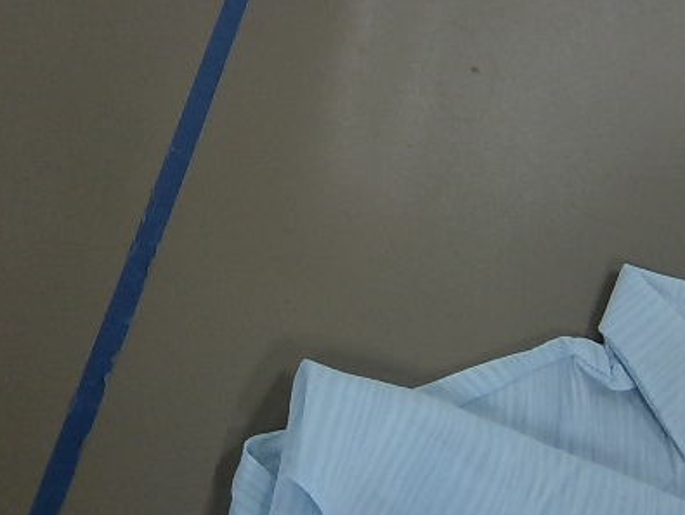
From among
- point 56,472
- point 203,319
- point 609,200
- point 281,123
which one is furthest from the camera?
point 609,200

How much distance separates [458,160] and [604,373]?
12.1 cm

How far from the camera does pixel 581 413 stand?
0.377 m

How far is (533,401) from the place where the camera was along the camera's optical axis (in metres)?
0.370

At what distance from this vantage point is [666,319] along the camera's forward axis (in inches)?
15.60

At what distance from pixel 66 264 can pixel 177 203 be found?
0.050m

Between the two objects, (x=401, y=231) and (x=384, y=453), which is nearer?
(x=384, y=453)

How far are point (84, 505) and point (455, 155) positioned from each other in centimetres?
21.8

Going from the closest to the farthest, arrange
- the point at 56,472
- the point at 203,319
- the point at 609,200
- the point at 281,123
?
1. the point at 56,472
2. the point at 203,319
3. the point at 281,123
4. the point at 609,200

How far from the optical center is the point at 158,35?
343 mm

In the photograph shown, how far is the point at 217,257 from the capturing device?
1.094 ft

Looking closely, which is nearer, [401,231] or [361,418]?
[361,418]

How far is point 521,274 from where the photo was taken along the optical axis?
38.0 centimetres

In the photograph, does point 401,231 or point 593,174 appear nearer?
point 401,231

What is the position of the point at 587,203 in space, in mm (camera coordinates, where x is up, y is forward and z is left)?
(27, 401, -121)

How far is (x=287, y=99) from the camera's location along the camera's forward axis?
357mm

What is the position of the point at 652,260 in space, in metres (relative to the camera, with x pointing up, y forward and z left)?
(-0.002, 0.407, -0.156)

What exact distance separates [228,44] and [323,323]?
0.427 feet

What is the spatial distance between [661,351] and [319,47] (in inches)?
8.56

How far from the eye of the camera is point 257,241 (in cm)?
34.0

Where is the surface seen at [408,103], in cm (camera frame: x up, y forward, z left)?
(7.3, 37.8, -3.1)

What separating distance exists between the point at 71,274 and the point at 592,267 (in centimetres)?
24.0

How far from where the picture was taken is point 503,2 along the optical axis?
16.07 inches
